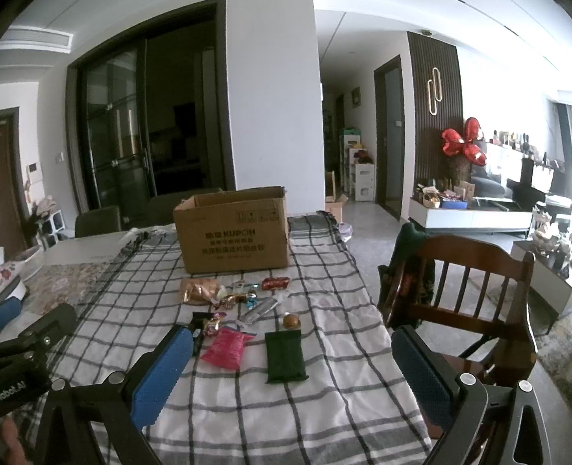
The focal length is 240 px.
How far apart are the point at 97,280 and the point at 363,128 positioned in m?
4.179

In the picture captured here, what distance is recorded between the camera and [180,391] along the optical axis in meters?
0.237

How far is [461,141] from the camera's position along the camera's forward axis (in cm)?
196.0

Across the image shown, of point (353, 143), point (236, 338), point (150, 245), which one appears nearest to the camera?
point (236, 338)

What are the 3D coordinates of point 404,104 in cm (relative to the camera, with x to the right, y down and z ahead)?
(130.9, -146.8, 222.5)

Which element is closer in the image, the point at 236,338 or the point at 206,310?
the point at 236,338

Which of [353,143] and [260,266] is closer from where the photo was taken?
[260,266]

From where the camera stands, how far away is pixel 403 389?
22.0 cm

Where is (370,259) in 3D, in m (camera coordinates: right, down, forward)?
(0.718, 0.223, 1.966)

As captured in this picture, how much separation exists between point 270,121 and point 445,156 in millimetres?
1975

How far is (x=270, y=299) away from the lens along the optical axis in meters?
0.395

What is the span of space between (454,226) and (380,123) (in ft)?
6.261

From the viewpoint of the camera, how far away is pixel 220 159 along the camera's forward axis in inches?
63.82

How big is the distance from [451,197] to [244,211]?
7.812ft

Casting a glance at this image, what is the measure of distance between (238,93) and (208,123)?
1.186ft

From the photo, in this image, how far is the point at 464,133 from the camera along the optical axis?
2.016 metres

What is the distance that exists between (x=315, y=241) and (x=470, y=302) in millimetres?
1432

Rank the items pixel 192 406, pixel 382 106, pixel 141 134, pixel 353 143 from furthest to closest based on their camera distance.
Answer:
pixel 353 143 → pixel 382 106 → pixel 141 134 → pixel 192 406

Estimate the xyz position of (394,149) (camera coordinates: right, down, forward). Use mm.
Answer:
(1439, -1137, 2903)

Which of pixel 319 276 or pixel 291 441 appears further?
pixel 319 276

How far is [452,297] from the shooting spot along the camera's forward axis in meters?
1.380

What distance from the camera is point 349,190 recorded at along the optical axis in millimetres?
3788

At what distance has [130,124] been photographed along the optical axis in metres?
1.499
